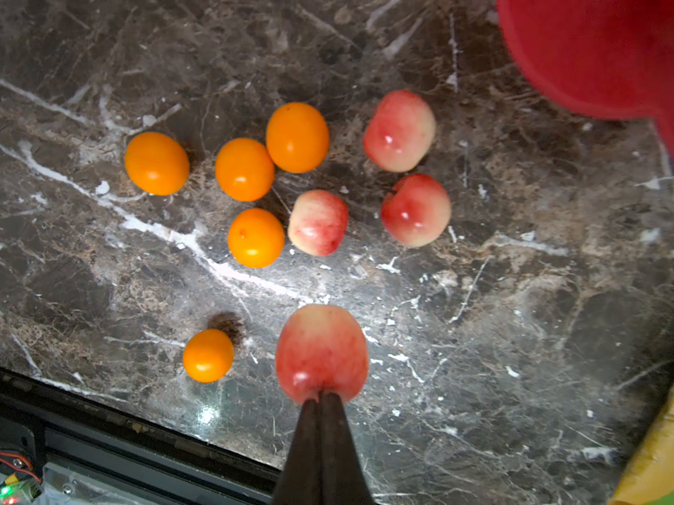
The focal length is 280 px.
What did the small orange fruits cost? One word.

Unknown

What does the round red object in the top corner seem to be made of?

It seems to be made of plastic.

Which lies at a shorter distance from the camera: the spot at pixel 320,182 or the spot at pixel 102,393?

the spot at pixel 320,182

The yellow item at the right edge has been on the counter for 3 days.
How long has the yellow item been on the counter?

3 days

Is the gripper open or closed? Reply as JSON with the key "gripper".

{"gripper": "closed"}

